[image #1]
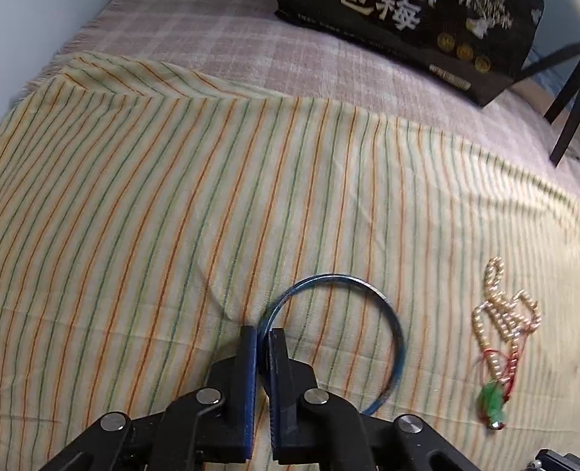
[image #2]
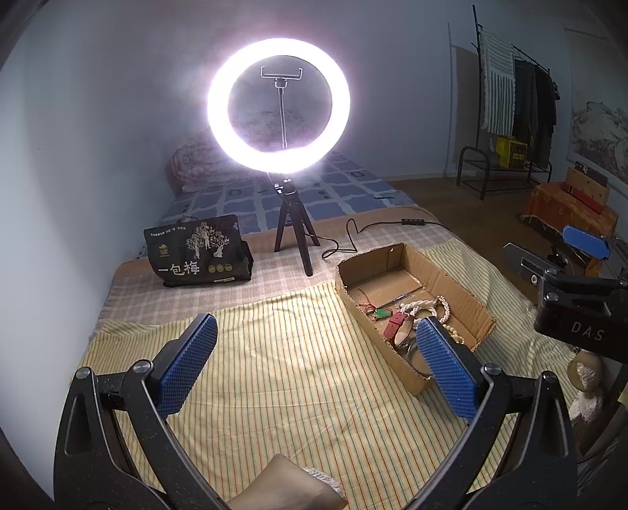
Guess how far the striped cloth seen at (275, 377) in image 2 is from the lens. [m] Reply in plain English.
Approximately 0.323 metres.
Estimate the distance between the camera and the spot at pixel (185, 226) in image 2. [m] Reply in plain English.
The depth is 0.457 metres.
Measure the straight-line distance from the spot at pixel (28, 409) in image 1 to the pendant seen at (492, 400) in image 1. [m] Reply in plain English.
About 0.252 metres, straight-line.
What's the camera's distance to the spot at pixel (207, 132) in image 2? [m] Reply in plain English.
1.019 metres or so.
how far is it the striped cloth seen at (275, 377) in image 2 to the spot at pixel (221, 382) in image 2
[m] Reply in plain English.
It's about 0.086 metres.
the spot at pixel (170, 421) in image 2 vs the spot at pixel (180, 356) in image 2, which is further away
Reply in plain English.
The spot at pixel (170, 421) in image 2 lies farther out.
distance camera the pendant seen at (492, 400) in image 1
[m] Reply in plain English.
Around 0.132 metres.
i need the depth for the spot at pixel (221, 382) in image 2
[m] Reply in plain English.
Close to 0.314 metres.
